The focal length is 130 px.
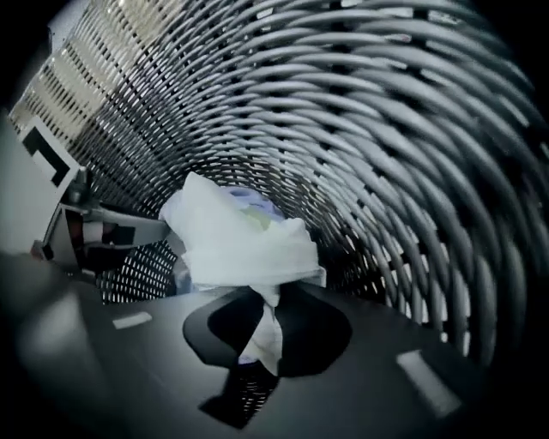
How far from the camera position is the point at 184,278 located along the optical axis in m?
0.193

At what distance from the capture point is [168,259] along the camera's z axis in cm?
19.7

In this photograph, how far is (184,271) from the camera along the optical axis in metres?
0.194

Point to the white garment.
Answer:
(240, 240)

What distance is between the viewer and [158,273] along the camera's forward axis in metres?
0.176
